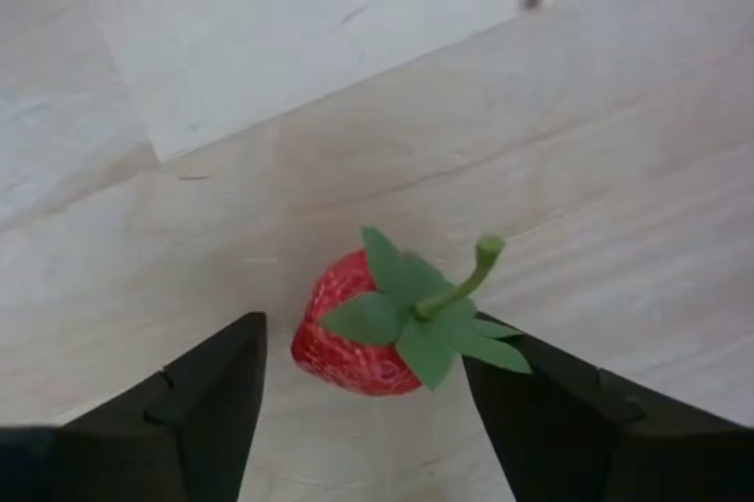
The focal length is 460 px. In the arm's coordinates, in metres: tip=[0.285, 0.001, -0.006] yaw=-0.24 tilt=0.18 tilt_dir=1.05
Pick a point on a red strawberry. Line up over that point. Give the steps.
Red strawberry: pixel (367, 369)
Where the gripper would land: (368, 336)
Error right in the image ≈ -0.002 m
Error up in the image ≈ -0.001 m
Image right, in the arm's axes = (cos(yaw), sin(yaw)) = (cos(-0.24), sin(-0.24)) = (0.971, -0.238)
Image up, in the arm's axes = (-sin(yaw), cos(yaw)) = (0.238, 0.971)
Move = error right · image right + error up · image up = -0.002 · (0.971, -0.238) + (-0.001) · (0.238, 0.971) = (-0.002, 0.000) m
New position = tip + move = (0.285, 0.001) + (-0.002, 0.000) = (0.283, 0.001) m
Length of the move = √((-0.002)² + 0.000²) = 0.002 m
Already lined up (within 0.02 m)? 0.002 < 0.02, so yes
